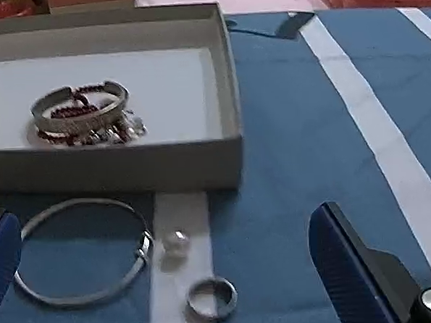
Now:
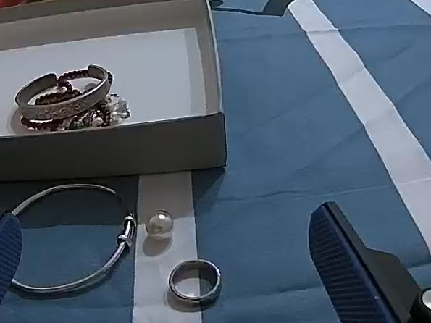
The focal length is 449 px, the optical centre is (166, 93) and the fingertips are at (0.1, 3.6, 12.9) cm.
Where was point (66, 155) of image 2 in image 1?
[83, 170]
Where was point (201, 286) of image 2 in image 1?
[217, 303]
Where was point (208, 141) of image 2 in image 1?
[225, 163]
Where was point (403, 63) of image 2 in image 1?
[411, 92]
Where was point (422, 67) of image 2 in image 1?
[430, 97]
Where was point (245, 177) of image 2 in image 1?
[259, 198]
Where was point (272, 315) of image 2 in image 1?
out of view
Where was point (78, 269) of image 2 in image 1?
[96, 283]
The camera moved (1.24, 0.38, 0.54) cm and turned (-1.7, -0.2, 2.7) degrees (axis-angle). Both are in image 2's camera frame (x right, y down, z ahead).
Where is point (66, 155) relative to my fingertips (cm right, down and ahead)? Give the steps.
Same point in image 1: (83, 170)
Lens distortion: too large to triangulate
Depth by eye ≈ 22.9 cm
Right of the camera = (x - centre x) * depth / focal length = (66 - 166) * 22.9 / 449 = -5.1 cm
Down from the camera = (y - centre y) * depth / focal length = (155 - 93) * 22.9 / 449 = 3.2 cm
Offset = (right, down, depth) - fingertips = (-5.1, 3.2, 22.9) - (0.1, 3.6, 12.9) = (-5.2, -0.4, 10.0) cm
Between the fingers? no
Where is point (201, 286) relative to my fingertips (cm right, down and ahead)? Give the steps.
Same point in image 1: (217, 303)
Lens distortion: too large to triangulate
Depth by eye ≈ 17.4 cm
Right of the camera ≈ 1.5 cm
Down from the camera ≈ 8.1 cm
Offset = (right, down, depth) - fingertips = (1.5, 8.1, 17.4) - (0.1, 3.6, 12.9) = (1.4, 4.5, 4.5) cm
Between the fingers? no
